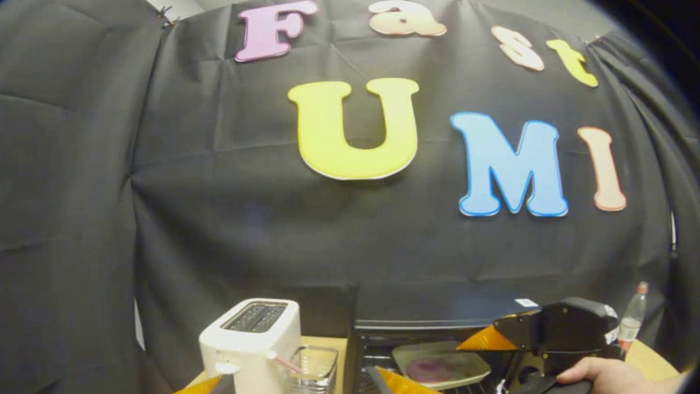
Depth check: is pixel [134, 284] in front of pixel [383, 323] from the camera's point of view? No.
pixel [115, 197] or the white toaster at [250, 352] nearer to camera The white toaster at [250, 352].
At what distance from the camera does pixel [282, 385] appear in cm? 36.2 cm.
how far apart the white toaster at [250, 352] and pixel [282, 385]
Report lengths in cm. 10.7 cm.
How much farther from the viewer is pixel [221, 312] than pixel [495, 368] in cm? 32.4 cm.
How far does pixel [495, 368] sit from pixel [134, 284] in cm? 88.3 cm.
